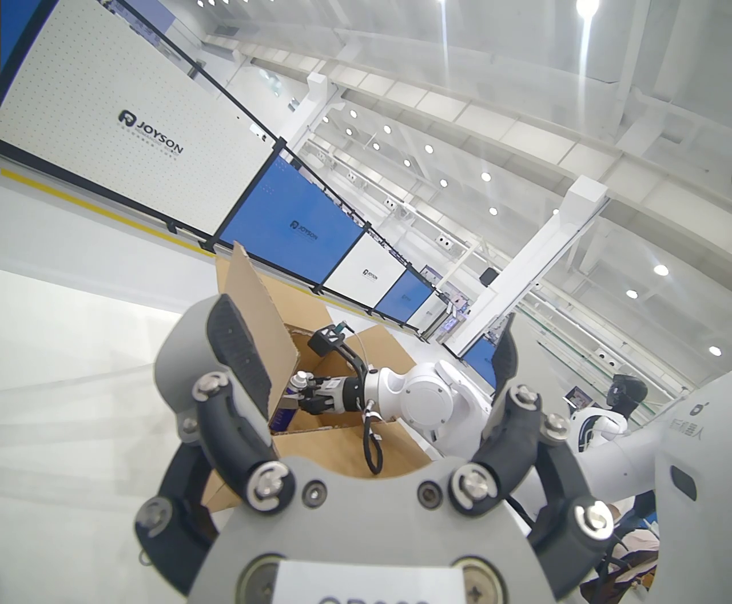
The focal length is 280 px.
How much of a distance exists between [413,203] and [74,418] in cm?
956.8

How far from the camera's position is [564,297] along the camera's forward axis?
29.483 feet

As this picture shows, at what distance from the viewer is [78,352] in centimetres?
37.0

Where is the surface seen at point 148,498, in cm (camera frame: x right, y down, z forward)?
(-26.9, 23.4, 30.4)

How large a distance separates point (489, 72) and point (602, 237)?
5588 millimetres

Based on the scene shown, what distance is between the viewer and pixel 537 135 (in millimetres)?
7322

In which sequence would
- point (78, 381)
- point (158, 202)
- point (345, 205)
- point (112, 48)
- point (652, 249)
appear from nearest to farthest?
point (78, 381) → point (112, 48) → point (158, 202) → point (345, 205) → point (652, 249)

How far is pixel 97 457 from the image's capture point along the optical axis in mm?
298

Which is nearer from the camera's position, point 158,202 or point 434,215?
point 158,202

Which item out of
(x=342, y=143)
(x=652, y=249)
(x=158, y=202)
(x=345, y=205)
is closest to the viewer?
(x=158, y=202)

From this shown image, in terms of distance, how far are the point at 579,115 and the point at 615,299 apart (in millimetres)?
5770

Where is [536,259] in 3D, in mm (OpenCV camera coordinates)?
(4702, -1246, 7784)

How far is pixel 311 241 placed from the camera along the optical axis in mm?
3188

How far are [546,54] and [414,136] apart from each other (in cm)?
388.8

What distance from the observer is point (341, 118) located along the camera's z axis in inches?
357.85

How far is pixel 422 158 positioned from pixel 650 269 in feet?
24.50

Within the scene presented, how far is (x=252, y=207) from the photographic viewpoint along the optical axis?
2.53m

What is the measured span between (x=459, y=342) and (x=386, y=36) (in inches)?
357.79

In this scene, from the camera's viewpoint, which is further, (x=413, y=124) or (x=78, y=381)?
(x=413, y=124)

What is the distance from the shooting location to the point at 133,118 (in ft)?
5.35

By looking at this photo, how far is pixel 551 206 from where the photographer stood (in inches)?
322.41

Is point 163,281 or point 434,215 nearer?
point 163,281

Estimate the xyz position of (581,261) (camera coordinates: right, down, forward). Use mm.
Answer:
(6888, -1369, 8782)
